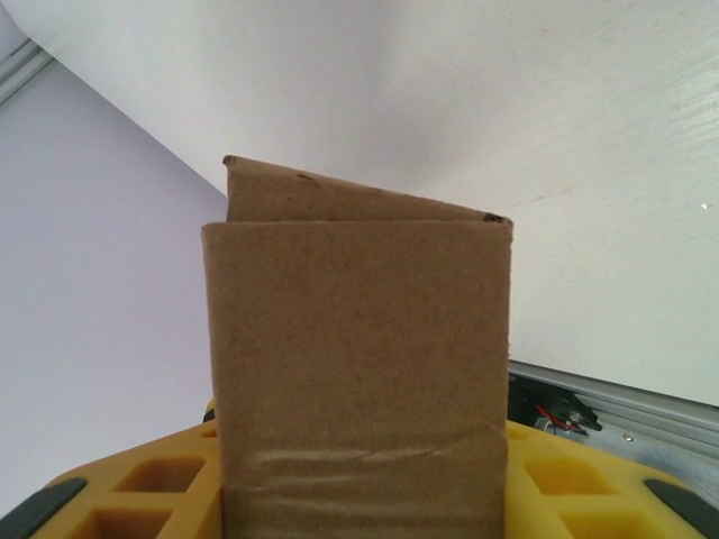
(1) Taking the paper box seen at (357, 337) as the reference, how far behind it is the spot at (165, 372) in depth in millimeters? No need to be exact. Digits only.
Solution: 615
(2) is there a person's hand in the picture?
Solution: no, there's no hand in view.
(3) Compare the spot at (661, 511) with the spot at (67, 284): which one is closer to the camera?
Solution: spot at (661, 511)
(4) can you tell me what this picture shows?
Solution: a brown cardboard box is held up close between yellow gripper fingers, with a plain white surface and some metal rails behind it.
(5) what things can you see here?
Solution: a brown cardboard box, yellow gripper fingers with dark tips, a white surface, metal rails and a bit of red and black wiring.
